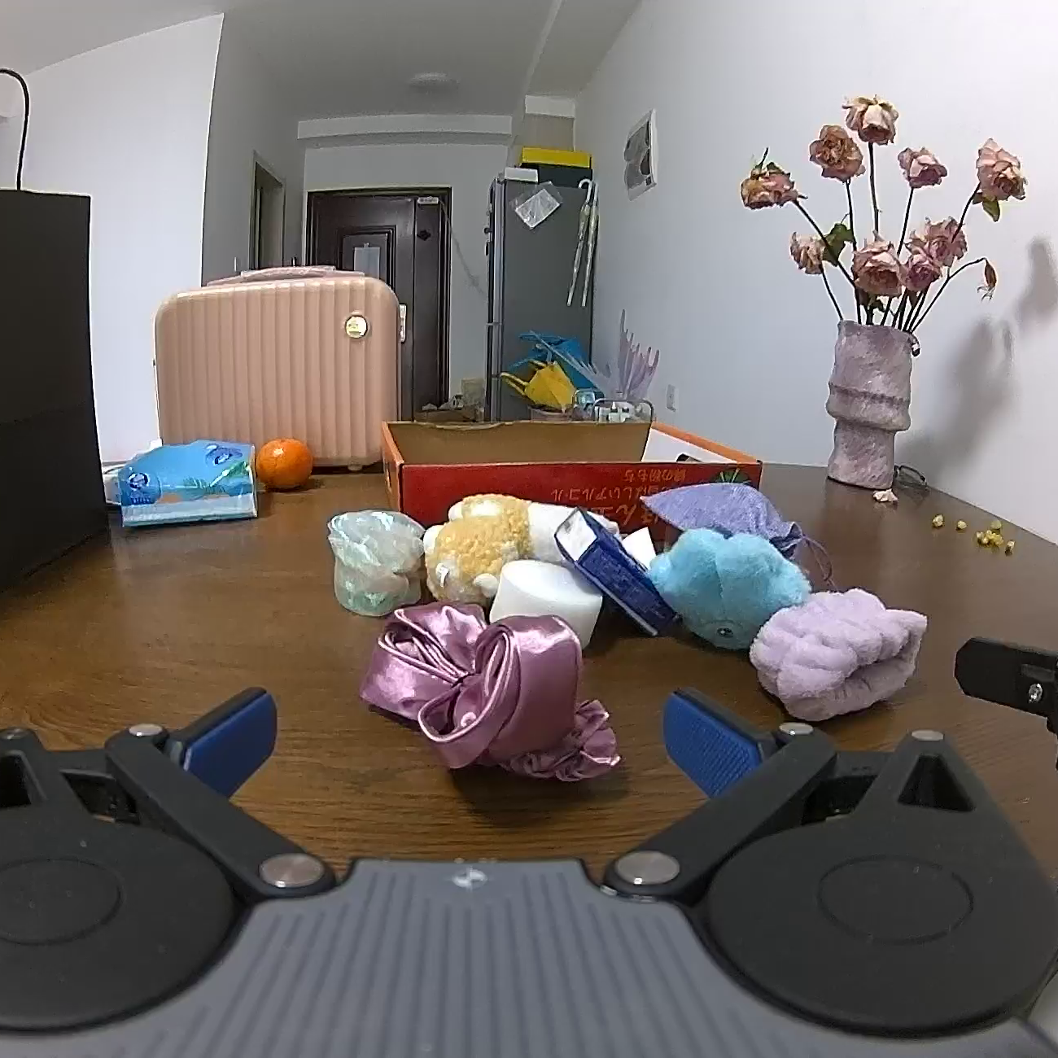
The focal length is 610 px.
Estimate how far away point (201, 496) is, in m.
0.524
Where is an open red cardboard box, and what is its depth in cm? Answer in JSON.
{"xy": [558, 477], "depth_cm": 47.0}
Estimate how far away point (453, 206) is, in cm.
439.6
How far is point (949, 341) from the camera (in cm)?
73.8
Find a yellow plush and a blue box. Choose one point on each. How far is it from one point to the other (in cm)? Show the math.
Yellow plush: pixel (485, 542), depth ≈ 36.4 cm
Blue box: pixel (611, 579), depth ≈ 33.3 cm
Offset in the image plane ≈ 7.3 cm
Depth offset = 36.4 - 33.3 = 3.1 cm
Distance = √(offset in the image plane² + depth offset²) = √(7.3² + 3.1²) = 7.9 cm
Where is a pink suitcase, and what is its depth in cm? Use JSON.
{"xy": [277, 367], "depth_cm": 67.1}
